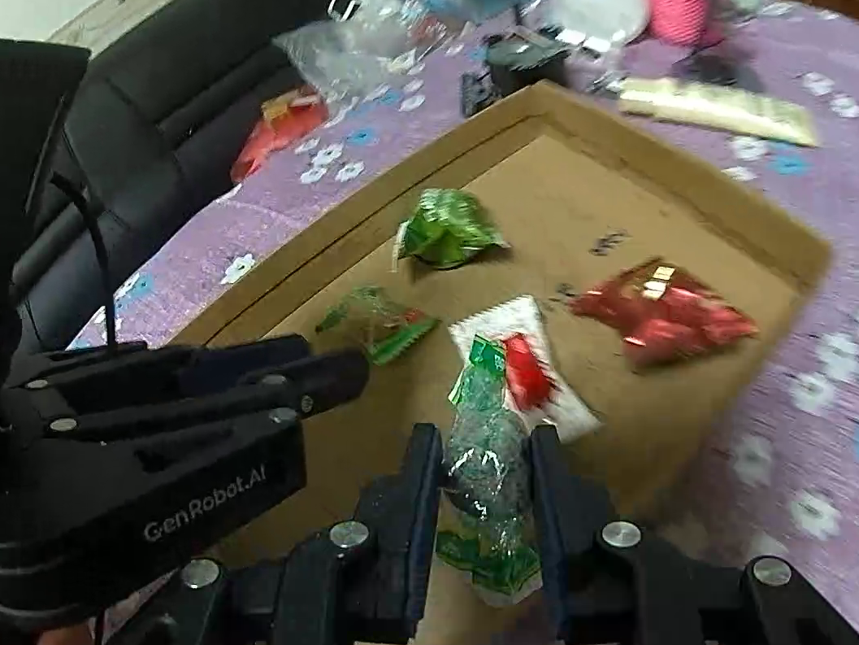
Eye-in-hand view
[request] Answer right or left: where is the green candy packet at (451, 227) relative to the dark red foil snack bag at (663, 311) in the photo? Return JSON.
[reply] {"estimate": "left"}
[request] In the robot's view, is the green candy packet narrower than 100 mm? Return JSON.
[reply] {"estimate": true}
[request] Does the cardboard tray at (569, 179) have to move farther from or closer to the camera to get to the dark red foil snack bag at (663, 311)? Return JSON.
[reply] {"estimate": "closer"}
